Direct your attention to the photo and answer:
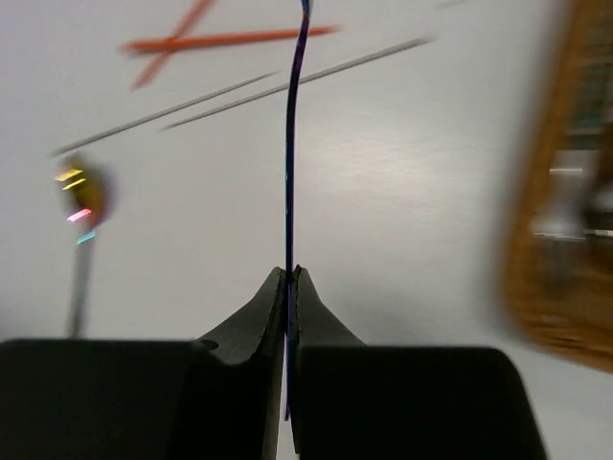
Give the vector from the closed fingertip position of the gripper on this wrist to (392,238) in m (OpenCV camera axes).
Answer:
(0.073, -0.015, 0.143)

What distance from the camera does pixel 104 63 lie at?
354mm

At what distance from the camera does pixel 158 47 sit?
340 mm

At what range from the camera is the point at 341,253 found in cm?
30.1

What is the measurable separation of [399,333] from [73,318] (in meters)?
0.31

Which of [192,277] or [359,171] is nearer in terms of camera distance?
[359,171]

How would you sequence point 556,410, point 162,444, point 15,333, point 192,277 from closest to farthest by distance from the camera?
point 162,444 → point 556,410 → point 192,277 → point 15,333

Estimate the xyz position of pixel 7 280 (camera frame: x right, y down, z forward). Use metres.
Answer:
(-0.308, 0.046, 0.381)

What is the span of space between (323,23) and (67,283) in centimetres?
33.6

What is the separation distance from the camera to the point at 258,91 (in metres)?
0.32

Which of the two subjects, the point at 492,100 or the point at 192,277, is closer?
the point at 492,100

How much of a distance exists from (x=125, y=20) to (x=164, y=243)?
21.4 centimetres

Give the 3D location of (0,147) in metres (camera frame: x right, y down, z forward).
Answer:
(-0.316, -0.091, 0.383)

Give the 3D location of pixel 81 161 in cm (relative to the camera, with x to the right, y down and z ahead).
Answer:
(-21.8, -7.2, 35.9)

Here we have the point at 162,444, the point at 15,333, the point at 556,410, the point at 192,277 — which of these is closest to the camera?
the point at 162,444

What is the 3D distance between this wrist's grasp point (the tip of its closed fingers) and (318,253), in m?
0.16

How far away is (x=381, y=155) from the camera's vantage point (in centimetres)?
29.4

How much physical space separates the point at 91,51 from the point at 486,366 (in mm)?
437

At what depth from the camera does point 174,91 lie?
336 mm

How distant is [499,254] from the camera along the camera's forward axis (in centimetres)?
27.4

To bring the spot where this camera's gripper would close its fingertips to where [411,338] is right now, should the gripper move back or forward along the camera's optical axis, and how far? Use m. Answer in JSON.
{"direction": "forward", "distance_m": 0.139}

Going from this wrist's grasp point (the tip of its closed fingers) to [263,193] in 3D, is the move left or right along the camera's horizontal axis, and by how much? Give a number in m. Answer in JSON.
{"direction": "left", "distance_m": 0.030}

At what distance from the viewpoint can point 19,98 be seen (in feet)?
1.24

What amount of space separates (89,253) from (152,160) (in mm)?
110

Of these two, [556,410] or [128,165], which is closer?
[556,410]

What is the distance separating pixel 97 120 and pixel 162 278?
0.17m

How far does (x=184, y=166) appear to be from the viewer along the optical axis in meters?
0.33
